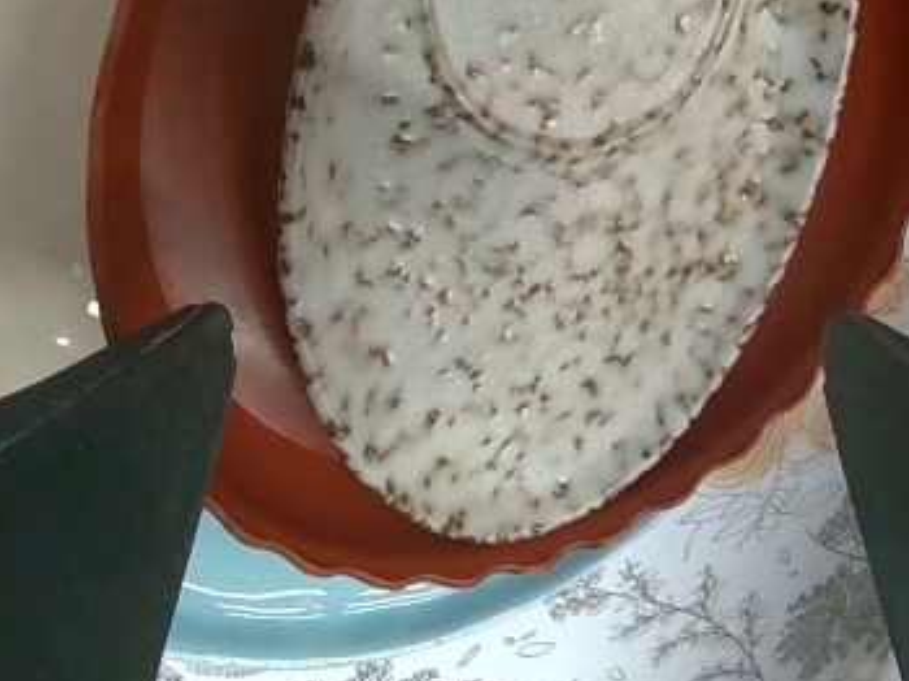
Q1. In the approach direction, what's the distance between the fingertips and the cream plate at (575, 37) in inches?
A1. 2.2

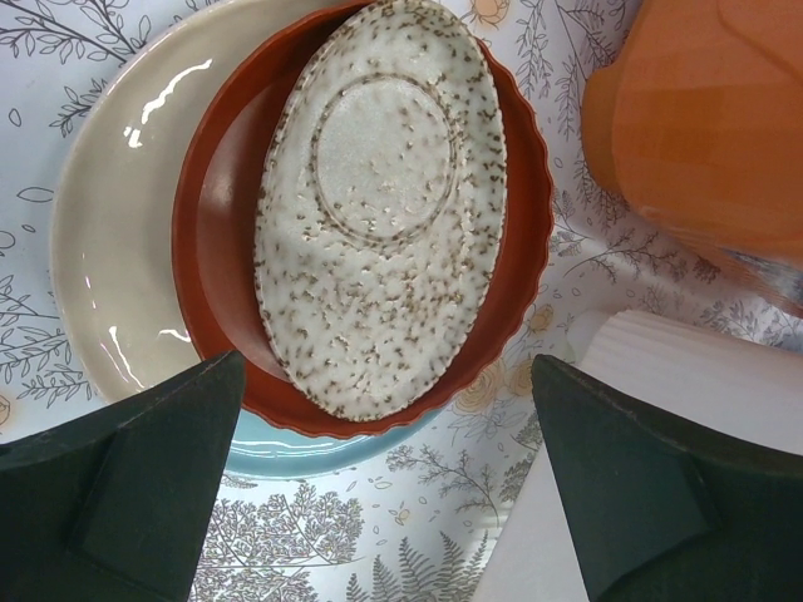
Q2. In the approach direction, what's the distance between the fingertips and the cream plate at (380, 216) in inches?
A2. 3.1

